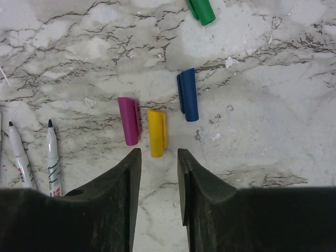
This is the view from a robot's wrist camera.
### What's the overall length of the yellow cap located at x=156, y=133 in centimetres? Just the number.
4.1

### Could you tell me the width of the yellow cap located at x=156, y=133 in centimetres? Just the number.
1.5

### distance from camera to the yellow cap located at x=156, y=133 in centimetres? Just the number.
17.5

